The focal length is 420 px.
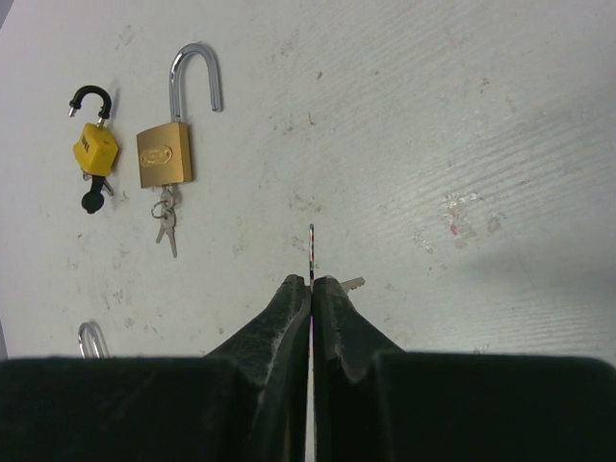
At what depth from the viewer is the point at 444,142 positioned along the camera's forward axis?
22.1 cm

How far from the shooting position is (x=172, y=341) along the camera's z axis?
40.6 cm

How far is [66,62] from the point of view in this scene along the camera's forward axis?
499 mm

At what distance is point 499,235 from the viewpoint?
20.8cm

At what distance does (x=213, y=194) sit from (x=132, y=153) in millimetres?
133

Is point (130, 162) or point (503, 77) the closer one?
point (503, 77)

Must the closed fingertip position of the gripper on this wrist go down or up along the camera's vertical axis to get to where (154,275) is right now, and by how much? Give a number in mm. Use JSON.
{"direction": "down", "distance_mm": 26}

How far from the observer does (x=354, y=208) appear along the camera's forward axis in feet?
0.858

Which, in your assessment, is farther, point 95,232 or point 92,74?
point 95,232

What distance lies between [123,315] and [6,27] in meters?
0.477

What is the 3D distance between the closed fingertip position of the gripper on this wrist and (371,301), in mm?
120

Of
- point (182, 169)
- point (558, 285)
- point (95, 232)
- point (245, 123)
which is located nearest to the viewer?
point (558, 285)

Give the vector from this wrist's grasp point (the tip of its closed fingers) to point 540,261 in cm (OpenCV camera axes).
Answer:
(11.1, -0.3, 4.7)

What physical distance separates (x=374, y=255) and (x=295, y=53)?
0.476ft

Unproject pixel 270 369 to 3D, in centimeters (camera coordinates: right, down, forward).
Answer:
(-0.6, 2.2, 6.7)

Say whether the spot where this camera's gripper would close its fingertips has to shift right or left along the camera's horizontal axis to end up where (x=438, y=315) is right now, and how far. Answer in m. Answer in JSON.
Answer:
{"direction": "right", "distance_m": 0.072}

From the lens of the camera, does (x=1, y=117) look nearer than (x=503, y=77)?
No

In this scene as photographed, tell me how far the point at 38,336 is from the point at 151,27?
0.515 metres

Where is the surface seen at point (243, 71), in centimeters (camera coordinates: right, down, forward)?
(-4.7, -11.9, 31.3)

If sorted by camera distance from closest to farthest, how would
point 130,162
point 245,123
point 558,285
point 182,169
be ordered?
1. point 558,285
2. point 245,123
3. point 182,169
4. point 130,162

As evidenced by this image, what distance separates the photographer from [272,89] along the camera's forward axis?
0.973ft

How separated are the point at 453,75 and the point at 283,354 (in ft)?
0.624

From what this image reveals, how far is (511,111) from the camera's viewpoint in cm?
19.9

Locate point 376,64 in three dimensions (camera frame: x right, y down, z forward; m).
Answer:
(0.041, -0.098, 0.243)

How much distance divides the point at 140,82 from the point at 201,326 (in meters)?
0.239

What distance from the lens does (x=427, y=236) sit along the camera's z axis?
0.232 metres

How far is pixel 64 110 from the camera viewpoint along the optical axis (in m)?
0.514
